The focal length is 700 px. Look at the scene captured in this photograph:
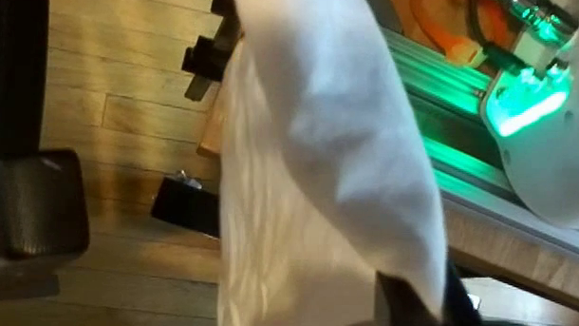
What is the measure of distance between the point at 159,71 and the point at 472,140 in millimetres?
861

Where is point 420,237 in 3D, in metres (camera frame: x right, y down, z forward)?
(0.030, 0.017, 0.159)

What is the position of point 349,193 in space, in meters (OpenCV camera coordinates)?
(0.014, 0.007, 0.162)

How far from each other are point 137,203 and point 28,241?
3.529 feet

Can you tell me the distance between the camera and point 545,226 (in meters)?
0.62

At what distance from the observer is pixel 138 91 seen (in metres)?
1.33

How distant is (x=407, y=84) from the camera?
59.9cm

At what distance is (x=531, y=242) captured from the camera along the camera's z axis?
0.64 meters

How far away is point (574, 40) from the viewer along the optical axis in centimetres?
56.0

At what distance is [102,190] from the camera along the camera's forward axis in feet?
4.20

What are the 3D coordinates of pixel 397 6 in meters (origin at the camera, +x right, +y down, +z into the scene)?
(0.093, -0.134, 0.616)

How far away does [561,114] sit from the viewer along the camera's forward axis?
53.6 cm

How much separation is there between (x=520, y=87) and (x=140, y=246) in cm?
86.6

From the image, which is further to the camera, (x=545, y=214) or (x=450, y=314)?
(x=545, y=214)

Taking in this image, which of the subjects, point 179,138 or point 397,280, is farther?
point 179,138

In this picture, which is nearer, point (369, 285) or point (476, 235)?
point (369, 285)

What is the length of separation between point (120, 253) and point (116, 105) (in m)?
0.28

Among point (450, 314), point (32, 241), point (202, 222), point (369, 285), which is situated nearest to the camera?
point (450, 314)

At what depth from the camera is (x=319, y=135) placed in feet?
0.54

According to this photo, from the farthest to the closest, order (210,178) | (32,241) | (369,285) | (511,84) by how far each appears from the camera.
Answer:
(210,178), (511,84), (32,241), (369,285)

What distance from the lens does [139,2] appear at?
4.472ft

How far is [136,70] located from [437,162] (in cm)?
86.8
